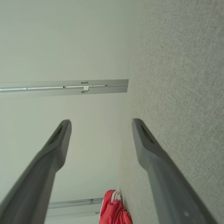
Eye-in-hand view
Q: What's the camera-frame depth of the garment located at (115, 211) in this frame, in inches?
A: Approximately 18.7 in
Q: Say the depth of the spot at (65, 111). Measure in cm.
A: Approximately 83.7 cm
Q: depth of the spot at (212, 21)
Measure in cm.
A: Approximately 14.7 cm
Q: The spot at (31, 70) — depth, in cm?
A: Approximately 69.0 cm
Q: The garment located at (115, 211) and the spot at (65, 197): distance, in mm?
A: Approximately 970 mm
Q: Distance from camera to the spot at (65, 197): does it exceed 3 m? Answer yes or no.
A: No
